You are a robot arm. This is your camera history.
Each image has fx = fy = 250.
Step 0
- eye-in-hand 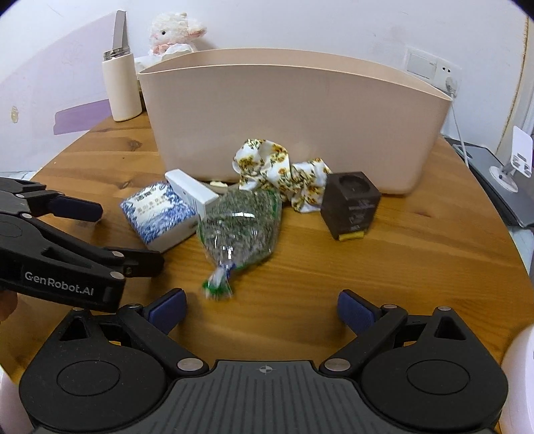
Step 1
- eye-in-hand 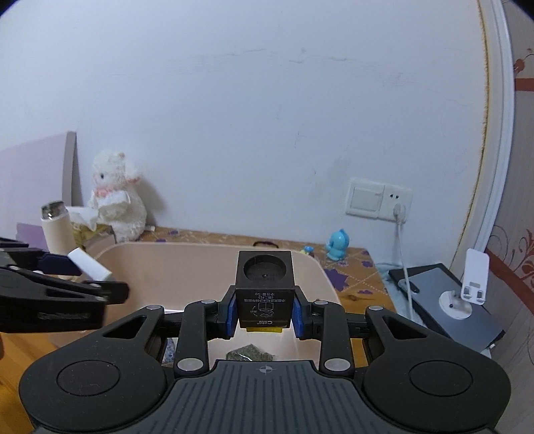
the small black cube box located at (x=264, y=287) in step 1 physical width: 3cm
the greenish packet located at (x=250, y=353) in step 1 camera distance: 28cm
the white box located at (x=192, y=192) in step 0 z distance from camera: 18cm
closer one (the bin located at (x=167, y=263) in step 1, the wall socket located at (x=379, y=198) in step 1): the bin
